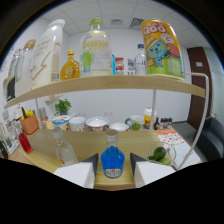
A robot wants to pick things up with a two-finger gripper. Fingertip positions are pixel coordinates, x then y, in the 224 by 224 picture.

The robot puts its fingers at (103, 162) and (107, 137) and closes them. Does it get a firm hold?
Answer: Yes

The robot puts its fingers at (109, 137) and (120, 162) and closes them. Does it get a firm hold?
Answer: Yes

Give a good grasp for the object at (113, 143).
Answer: [[90, 148], [133, 151]]

